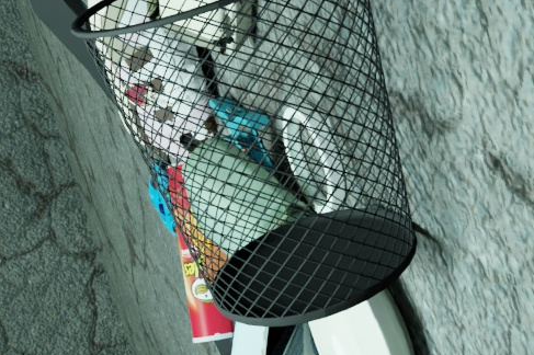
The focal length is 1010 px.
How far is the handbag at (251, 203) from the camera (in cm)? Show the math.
Edges: (193, 148), (276, 229)
Real span ≈ 10.3 cm
Apparent span = √((276 − 193)² + (229 − 148)²) = 116 px
Depth = focal length × real span / apparent span = 1010 × 10.3 / 116 = 89.7 cm
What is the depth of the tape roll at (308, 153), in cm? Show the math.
Edges: (292, 105), (332, 211)
Real span ≈ 9.3 cm
Apparent span = √((332 − 292)² + (211 − 105)²) = 113 px
Depth = focal length × real span / apparent span = 1010 × 9.3 / 113 = 83.1 cm
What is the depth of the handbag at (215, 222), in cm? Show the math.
Edges: (232, 143), (203, 278)
Real span ≈ 15.0 cm
Apparent span = √((232 − 203)² + (278 − 143)²) = 138 px
Depth = focal length × real span / apparent span = 1010 × 15.0 / 138 = 109.8 cm
